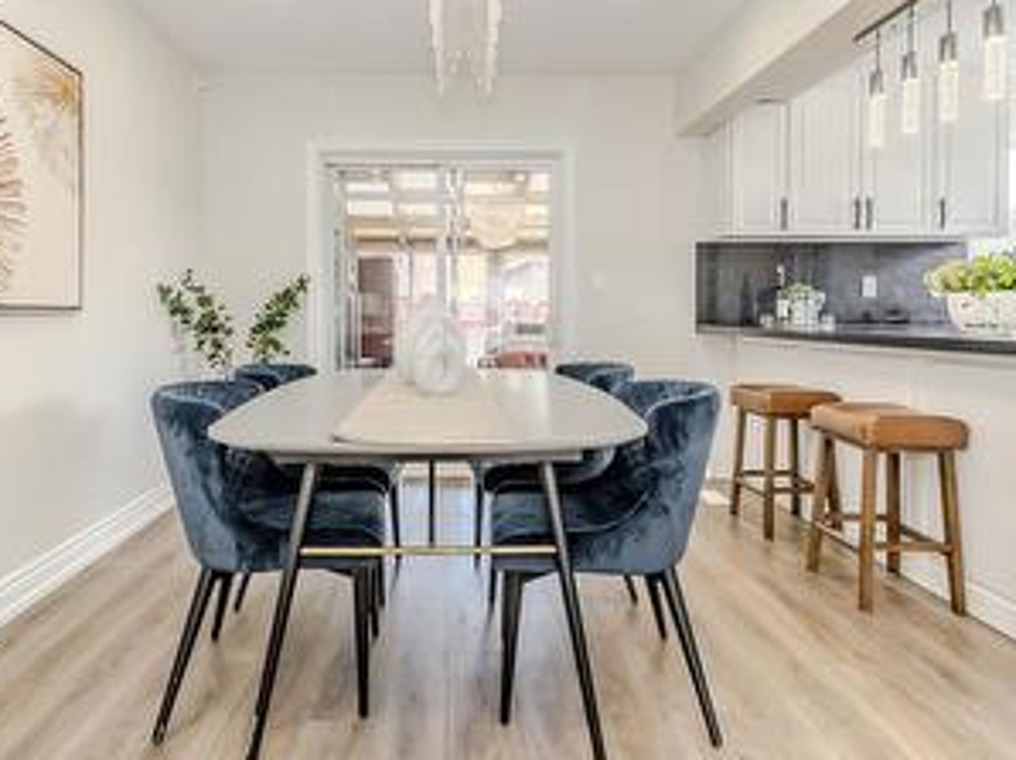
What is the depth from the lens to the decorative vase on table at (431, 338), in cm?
254.3
